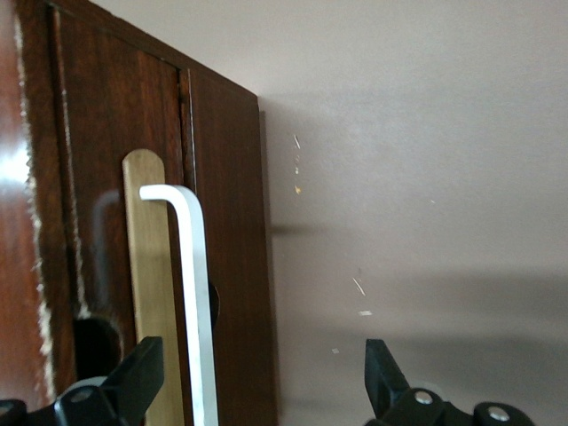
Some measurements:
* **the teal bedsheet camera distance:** not visible
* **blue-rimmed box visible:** no
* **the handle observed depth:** 7 inches
